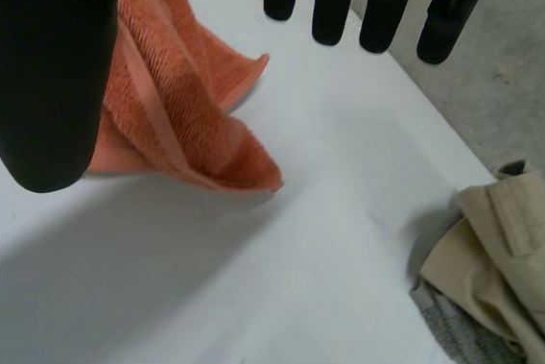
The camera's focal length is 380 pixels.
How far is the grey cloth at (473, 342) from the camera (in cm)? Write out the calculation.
True size ≈ 4.4 cm
Edge pixels: (451, 360), (489, 330)
Size in pixels = √((489 - 451)² + (360 - 330)²) = 48 px
Distance from the camera = focal length · true size / size in pixels = 380 · 4.4 / 48 = 34.8 cm
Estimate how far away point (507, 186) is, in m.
0.281
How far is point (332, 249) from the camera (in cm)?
32.4
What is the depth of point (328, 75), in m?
0.489
